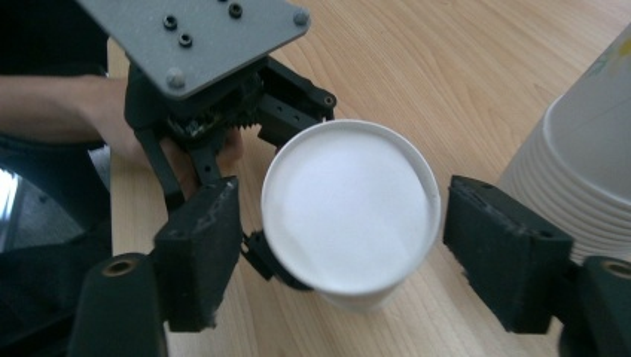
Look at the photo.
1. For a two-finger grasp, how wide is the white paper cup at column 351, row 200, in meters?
approx. 0.069 meters
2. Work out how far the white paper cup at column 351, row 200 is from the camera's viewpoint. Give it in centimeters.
approx. 12.7 centimeters
